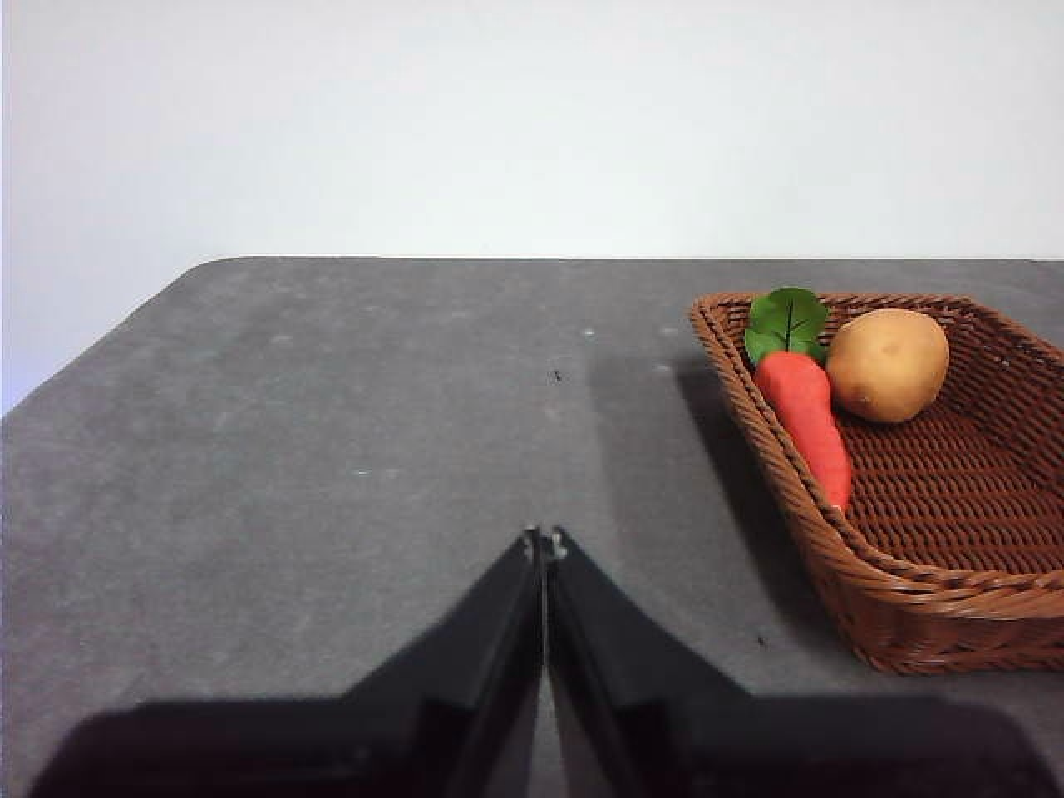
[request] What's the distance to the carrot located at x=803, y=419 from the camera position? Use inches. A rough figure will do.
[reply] approximately 15 inches
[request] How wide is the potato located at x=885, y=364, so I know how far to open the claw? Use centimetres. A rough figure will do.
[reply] approximately 7 centimetres
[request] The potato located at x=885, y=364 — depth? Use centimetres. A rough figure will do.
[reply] approximately 41 centimetres
